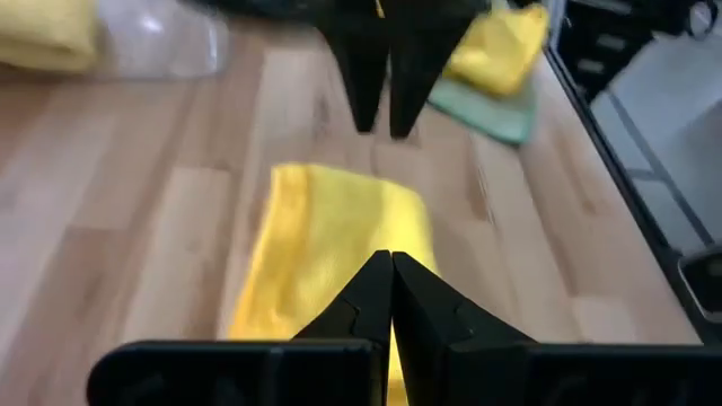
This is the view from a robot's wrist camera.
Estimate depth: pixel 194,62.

28.7 cm.

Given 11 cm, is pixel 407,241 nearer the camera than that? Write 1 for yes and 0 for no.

0

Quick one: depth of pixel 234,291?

19.6 cm.

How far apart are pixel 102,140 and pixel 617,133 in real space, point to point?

226.0 cm.

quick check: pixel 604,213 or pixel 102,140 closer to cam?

Pixel 102,140.

